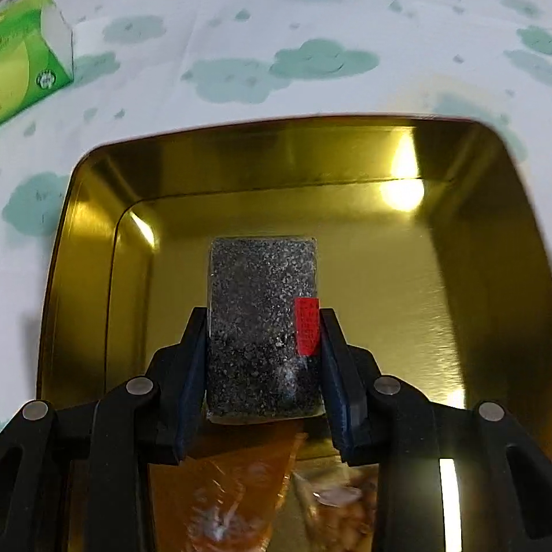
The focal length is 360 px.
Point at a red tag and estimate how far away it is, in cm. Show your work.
Location: (306, 305)
Edges: (306, 297), (308, 356)
Apparent span = sqrt((308 - 306)**2 + (356 - 297)**2) = 59 px
True span ~ 1.8 cm
Depth = focal length * true span / apparent span = 360 * 1.8 / 59 = 11.0 cm
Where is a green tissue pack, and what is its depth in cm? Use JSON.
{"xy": [14, 57], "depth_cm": 18.5}
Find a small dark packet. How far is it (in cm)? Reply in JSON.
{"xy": [261, 376], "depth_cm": 9.8}
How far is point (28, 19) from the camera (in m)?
0.186
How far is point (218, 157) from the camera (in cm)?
14.3
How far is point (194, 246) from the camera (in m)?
0.162
